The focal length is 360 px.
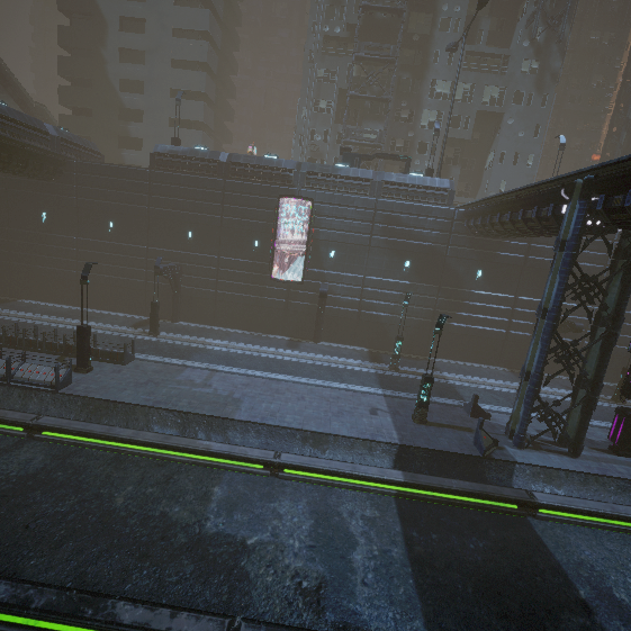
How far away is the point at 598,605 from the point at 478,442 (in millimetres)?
6357

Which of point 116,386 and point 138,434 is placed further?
point 116,386

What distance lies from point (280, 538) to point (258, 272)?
839 inches

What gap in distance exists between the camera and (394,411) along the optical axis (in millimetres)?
19048

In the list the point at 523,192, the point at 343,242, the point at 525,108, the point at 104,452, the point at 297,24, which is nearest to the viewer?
the point at 104,452

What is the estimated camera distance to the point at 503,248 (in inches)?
1107

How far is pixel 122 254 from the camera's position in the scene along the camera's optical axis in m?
29.7

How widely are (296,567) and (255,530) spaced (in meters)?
1.79

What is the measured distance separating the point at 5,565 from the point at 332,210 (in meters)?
25.7

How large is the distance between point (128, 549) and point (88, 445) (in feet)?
18.7

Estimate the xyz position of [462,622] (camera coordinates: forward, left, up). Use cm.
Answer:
(956, -387, -810)

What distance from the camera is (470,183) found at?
45016 mm

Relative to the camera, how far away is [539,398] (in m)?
16.5

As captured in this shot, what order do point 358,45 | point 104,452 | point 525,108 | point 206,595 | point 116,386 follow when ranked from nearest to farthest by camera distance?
point 206,595
point 104,452
point 116,386
point 358,45
point 525,108

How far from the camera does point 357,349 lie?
29.5 metres

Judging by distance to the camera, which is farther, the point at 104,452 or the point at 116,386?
the point at 116,386

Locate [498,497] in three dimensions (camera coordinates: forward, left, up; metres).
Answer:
(13.91, -6.99, -6.97)

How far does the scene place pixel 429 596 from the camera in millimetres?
10141

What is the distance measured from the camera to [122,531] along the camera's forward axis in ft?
35.2

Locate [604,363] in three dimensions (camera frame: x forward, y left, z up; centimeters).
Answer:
(1594, -1254, -211)

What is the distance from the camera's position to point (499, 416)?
796 inches

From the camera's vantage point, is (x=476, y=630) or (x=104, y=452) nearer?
(x=476, y=630)

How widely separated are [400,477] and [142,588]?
927 cm
